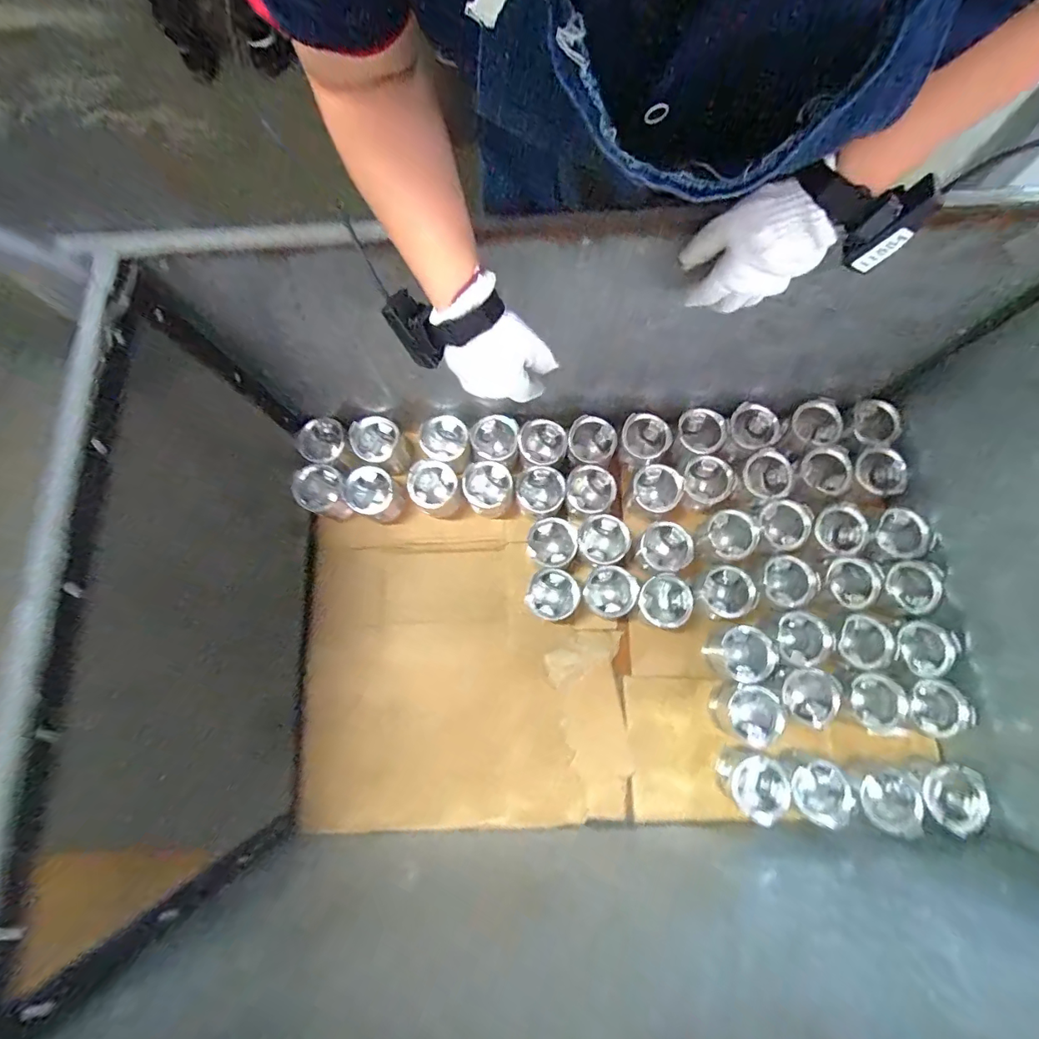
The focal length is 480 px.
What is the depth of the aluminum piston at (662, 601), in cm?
79.6
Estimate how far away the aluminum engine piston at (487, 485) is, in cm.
85.5
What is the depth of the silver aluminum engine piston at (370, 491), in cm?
85.4
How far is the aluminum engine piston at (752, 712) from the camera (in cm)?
76.5
